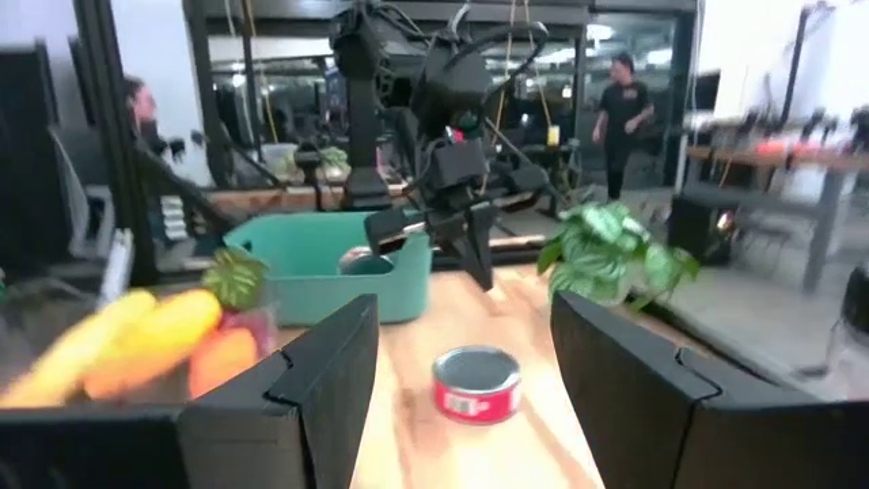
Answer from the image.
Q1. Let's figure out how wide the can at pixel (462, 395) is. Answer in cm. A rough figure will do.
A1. about 8 centimetres

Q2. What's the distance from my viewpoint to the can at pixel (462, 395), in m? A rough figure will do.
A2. about 0.39 metres

